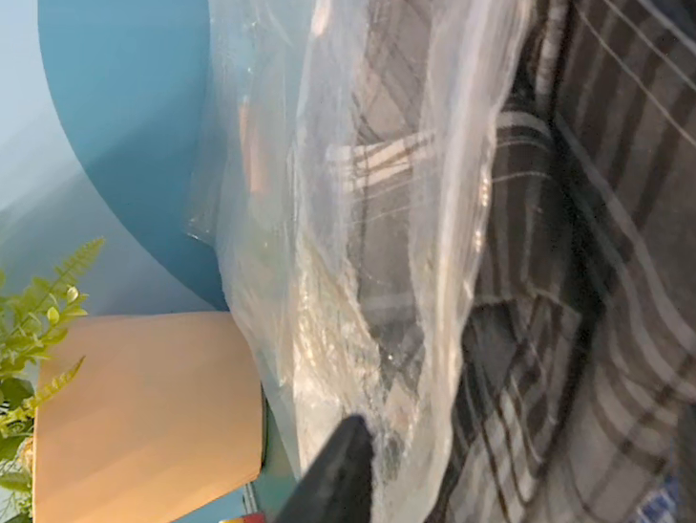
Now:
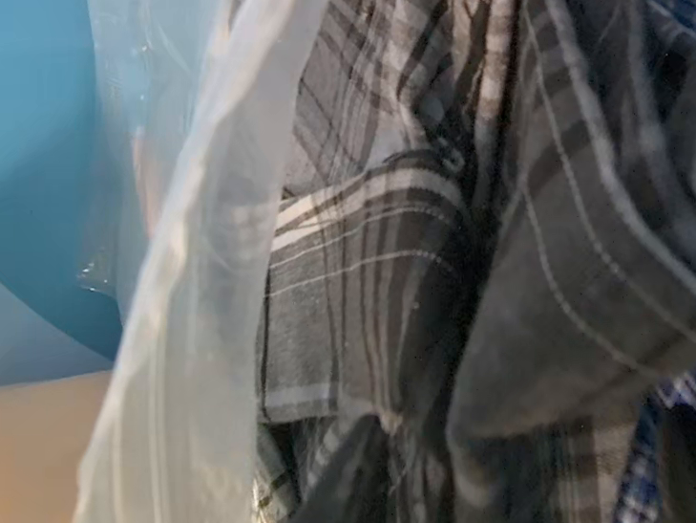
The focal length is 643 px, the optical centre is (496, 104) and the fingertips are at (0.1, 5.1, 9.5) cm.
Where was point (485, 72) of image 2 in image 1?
[545, 36]
